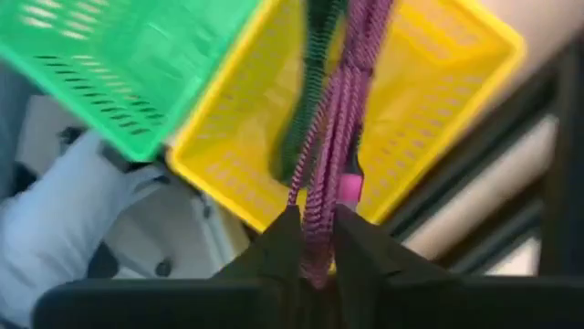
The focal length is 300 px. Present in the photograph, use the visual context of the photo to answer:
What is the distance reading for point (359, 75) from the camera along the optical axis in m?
0.094

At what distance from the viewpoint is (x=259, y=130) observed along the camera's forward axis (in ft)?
0.683

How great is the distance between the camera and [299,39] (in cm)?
19.1

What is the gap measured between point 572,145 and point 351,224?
112 mm

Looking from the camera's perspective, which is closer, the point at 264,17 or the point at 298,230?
the point at 298,230

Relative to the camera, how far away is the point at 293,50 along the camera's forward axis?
7.61 inches

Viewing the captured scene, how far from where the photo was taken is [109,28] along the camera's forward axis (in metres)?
0.207

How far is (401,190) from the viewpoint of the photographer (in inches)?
5.90

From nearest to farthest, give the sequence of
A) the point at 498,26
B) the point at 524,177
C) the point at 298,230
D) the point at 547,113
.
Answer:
the point at 298,230, the point at 498,26, the point at 547,113, the point at 524,177

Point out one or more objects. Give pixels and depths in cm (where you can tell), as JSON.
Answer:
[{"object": "pink braided USB cable", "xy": [339, 101]}, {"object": "yellow basket", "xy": [447, 129], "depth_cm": 14.3}, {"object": "dark green cable", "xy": [306, 101]}]

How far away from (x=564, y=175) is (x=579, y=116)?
0.032 m

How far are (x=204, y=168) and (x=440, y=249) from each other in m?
0.173

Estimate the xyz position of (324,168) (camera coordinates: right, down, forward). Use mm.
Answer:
(11, 1, 95)

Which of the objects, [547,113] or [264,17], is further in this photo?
[547,113]

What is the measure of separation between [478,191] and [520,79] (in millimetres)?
75

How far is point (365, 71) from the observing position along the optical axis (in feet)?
0.308

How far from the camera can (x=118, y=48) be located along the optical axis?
0.686 feet

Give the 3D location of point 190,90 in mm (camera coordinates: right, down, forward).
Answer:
(-52, -40, 155)
